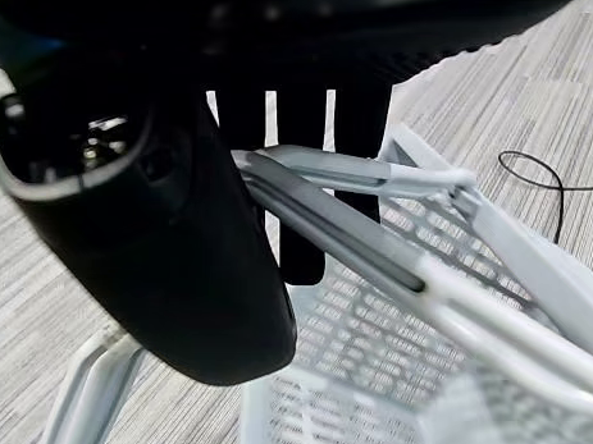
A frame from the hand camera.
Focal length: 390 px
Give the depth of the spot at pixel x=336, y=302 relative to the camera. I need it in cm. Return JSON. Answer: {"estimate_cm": 36}
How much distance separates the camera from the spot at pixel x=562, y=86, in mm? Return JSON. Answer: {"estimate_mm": 1161}
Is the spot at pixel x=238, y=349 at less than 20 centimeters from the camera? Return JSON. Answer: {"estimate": true}
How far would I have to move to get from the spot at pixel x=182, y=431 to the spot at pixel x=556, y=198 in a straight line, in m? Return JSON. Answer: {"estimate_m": 0.88}
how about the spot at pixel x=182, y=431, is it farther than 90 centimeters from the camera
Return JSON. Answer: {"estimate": false}
